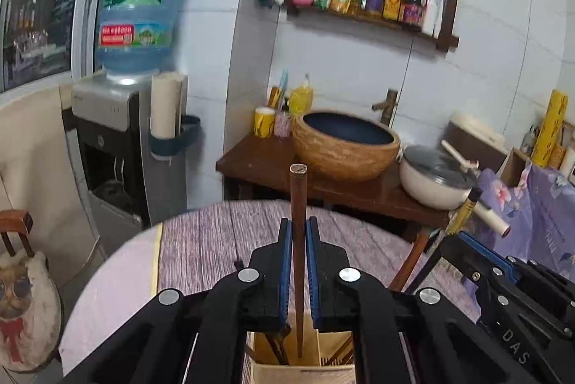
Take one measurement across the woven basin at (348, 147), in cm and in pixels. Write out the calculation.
Actual size ≈ 34.2 cm
Edge pixels: (292, 133), (393, 159)
Apparent size = √((393 - 292)² + (159 - 133)²) = 104 px
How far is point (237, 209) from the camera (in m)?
0.608
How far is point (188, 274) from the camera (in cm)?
40.6
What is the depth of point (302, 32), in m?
1.020
